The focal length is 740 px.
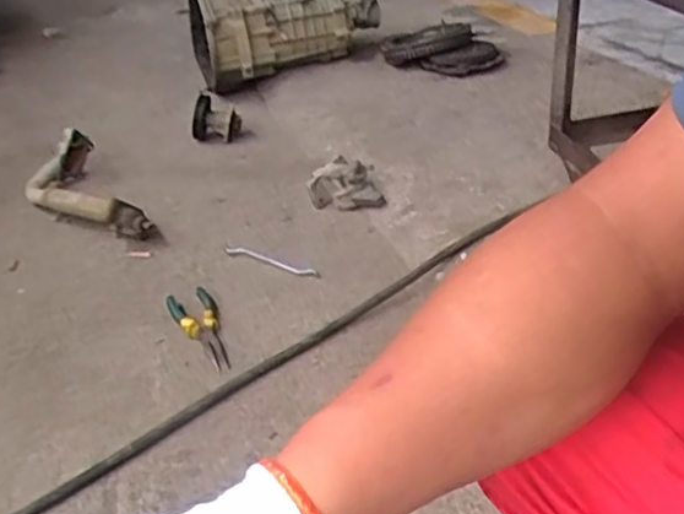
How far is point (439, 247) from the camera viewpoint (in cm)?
120.5

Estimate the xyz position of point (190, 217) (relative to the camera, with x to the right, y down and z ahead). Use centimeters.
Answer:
(-29.5, -7.7, 144.1)

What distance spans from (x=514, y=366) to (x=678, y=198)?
107 millimetres

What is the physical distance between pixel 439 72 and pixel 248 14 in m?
0.510

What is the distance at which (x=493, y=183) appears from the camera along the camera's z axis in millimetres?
1355

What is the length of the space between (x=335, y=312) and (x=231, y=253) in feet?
0.840

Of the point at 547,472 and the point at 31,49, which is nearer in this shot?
the point at 547,472

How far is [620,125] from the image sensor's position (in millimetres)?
1282

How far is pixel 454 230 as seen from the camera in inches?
48.92

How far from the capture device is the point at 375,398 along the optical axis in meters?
0.329

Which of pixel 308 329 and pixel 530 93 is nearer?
pixel 308 329

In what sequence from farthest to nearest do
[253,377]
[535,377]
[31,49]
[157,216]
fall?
[31,49] → [157,216] → [253,377] → [535,377]

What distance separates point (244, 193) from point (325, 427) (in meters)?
1.199

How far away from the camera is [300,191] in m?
1.449

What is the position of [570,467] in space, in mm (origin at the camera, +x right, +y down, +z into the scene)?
(121, 111, 390)

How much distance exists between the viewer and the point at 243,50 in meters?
1.900

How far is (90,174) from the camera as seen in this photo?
1.623m

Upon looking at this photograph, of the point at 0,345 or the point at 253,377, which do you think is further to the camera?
the point at 0,345

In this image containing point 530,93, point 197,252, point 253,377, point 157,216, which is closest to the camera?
point 253,377

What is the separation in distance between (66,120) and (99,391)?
106.0 centimetres

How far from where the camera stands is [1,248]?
1395mm

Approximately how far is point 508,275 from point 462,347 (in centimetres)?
4.3

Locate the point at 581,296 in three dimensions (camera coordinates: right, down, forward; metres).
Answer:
(0.111, 0.018, 0.341)
